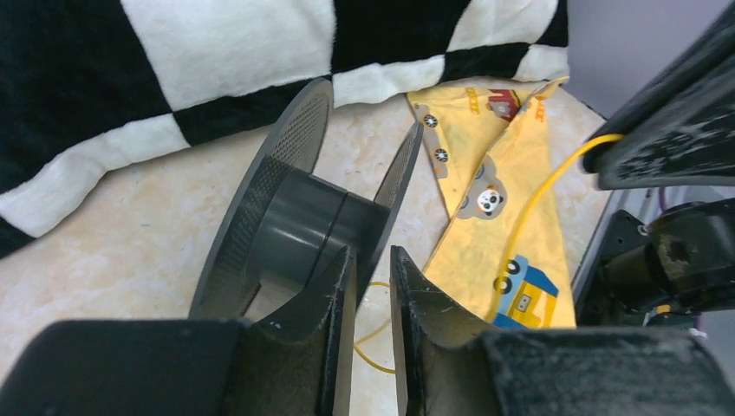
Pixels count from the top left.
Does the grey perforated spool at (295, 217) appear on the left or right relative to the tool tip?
left

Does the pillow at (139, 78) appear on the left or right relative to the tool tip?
left

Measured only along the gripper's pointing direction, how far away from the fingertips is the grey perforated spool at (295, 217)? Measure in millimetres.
44 mm

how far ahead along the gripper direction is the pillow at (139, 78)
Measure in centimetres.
17.1 cm

